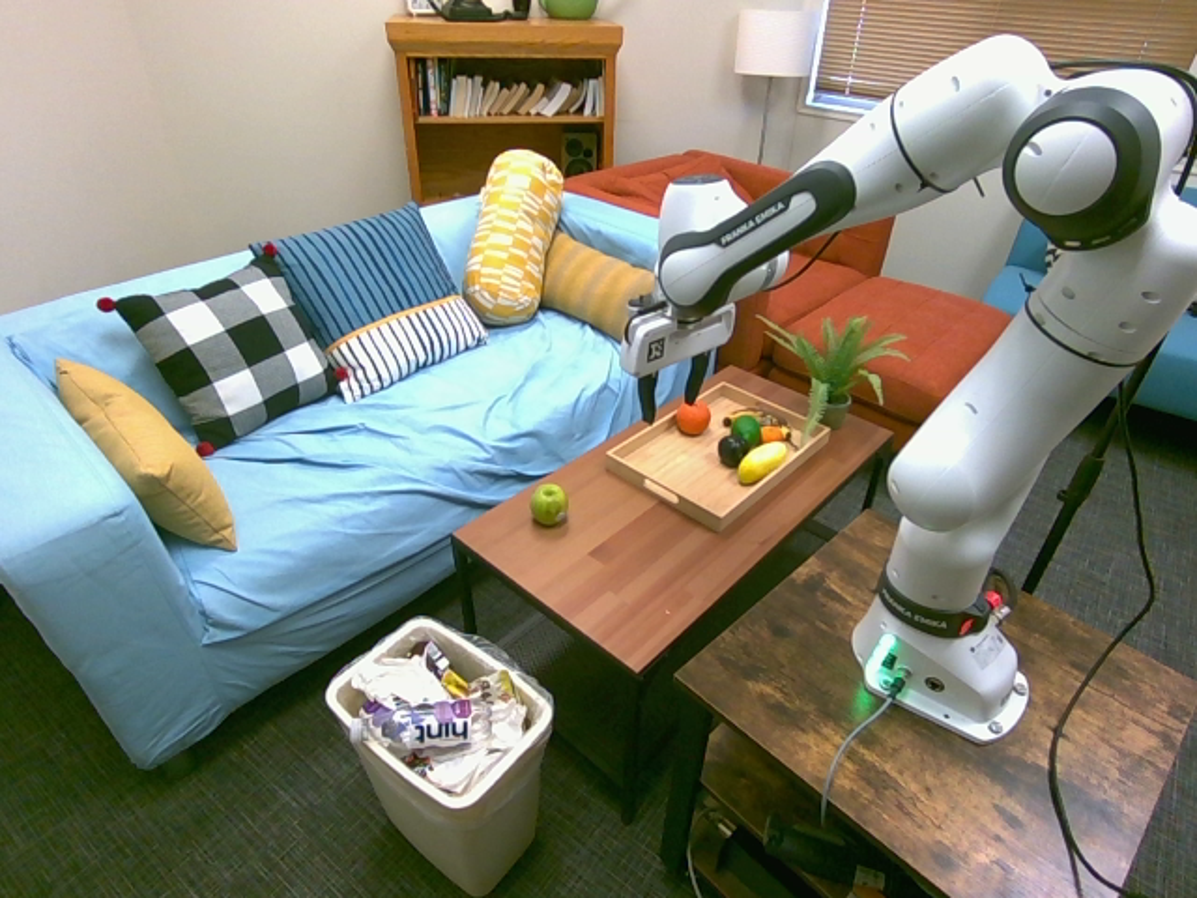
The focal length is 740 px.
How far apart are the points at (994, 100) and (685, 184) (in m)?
0.374
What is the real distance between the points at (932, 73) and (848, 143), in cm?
9.1
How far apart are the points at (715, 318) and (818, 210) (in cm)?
35.0
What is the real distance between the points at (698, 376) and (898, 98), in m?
0.508
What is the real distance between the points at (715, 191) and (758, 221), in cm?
16.2
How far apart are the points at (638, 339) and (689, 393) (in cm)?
19.4
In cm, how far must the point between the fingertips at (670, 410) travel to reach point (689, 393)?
4.2
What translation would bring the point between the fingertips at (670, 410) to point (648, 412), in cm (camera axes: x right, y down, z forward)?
-3.7, 0.5, -3.9
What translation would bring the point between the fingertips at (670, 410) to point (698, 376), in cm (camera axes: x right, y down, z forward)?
4.1, -5.0, -1.4
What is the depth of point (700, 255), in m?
0.836
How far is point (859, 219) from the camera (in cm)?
75.4
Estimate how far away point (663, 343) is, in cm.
103.1
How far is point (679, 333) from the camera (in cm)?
104.6
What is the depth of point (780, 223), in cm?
76.7
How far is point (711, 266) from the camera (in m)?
0.832
